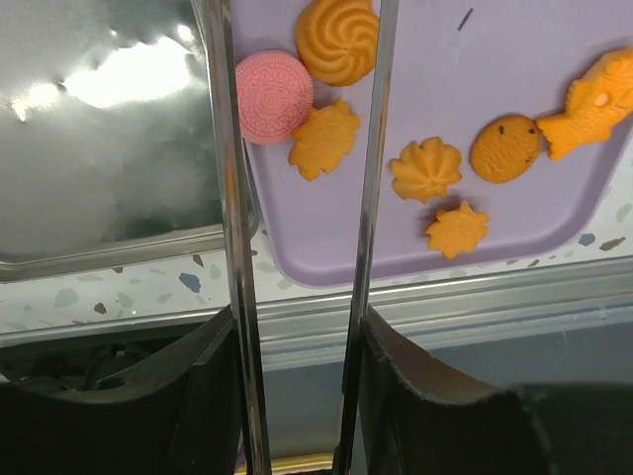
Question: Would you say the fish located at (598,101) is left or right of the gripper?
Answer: Right

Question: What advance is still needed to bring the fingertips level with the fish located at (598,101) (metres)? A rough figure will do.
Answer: About 0.11 m

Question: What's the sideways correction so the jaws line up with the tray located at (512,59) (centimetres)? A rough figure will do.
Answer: Right: 11 cm

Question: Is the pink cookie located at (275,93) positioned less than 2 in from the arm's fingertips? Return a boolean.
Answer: False

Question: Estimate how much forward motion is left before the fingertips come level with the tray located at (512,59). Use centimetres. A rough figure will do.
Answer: About 12 cm

